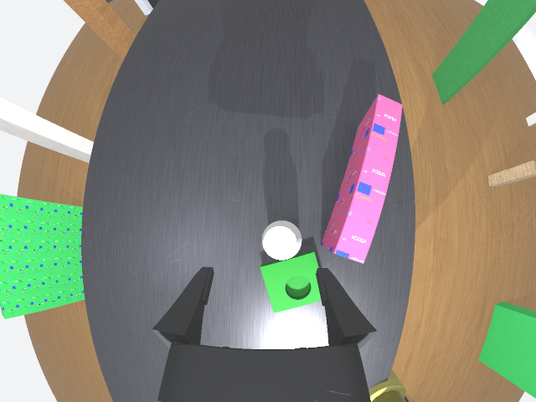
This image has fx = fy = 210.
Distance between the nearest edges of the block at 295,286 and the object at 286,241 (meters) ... 0.009
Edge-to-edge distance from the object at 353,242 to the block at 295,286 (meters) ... 0.013
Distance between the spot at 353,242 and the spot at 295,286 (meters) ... 0.128
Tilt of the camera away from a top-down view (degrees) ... 9
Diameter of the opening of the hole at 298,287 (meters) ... 0.035
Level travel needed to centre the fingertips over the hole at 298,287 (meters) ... 0.059
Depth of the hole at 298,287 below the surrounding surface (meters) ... 0.014
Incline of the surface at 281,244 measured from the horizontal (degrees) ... 0
